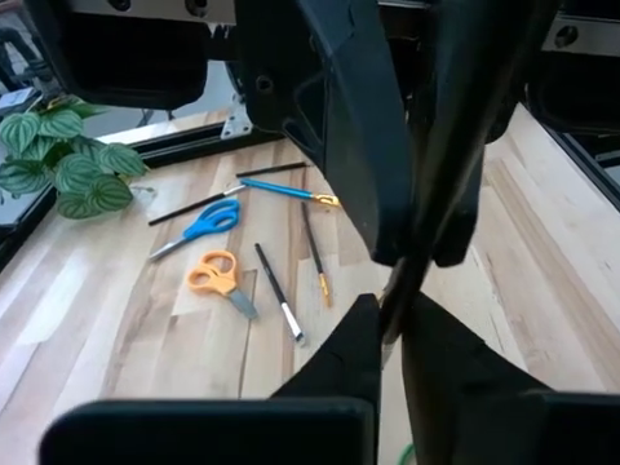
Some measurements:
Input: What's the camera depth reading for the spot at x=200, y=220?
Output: About 53.5 centimeters.
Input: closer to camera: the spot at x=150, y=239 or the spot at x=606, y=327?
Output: The spot at x=606, y=327.
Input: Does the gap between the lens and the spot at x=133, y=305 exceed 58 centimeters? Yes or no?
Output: No.
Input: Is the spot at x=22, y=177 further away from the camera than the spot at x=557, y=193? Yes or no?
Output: Yes.
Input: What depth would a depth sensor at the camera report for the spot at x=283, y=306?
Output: About 39.4 centimeters.
